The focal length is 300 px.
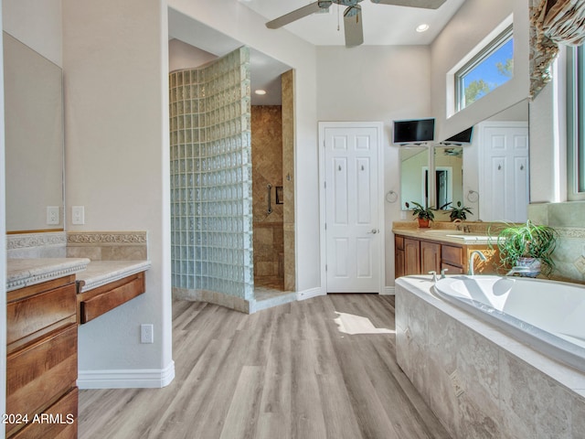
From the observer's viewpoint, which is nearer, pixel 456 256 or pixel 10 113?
pixel 10 113

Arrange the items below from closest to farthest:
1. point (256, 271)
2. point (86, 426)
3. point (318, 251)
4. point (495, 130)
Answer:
point (86, 426), point (495, 130), point (318, 251), point (256, 271)

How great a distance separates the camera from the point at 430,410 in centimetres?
163

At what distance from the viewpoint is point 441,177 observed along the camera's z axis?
12.7 ft

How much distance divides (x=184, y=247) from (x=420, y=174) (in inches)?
127

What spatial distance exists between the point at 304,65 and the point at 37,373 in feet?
13.2

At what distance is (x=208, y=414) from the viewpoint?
5.33 ft

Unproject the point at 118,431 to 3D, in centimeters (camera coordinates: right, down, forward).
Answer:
(-87, 106, 151)

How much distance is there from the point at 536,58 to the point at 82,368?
3.74 metres

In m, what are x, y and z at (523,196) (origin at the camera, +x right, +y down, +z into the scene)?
(1.88, -0.19, 2.47)

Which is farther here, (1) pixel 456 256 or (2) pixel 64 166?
(1) pixel 456 256

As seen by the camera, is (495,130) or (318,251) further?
(318,251)

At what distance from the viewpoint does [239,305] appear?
3379 millimetres

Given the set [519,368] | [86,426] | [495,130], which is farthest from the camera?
[495,130]

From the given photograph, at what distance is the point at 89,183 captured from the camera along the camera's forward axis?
1.95m

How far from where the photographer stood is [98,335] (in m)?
1.94

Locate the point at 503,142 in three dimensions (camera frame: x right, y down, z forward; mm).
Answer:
(1898, -696, 2734)

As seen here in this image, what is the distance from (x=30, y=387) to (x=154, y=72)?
1784 mm

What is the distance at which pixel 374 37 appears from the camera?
3922 mm

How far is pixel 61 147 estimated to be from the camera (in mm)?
1923

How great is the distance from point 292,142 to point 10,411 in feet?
11.4

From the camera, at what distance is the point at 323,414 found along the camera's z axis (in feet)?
5.29

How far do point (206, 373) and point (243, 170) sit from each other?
1.99m
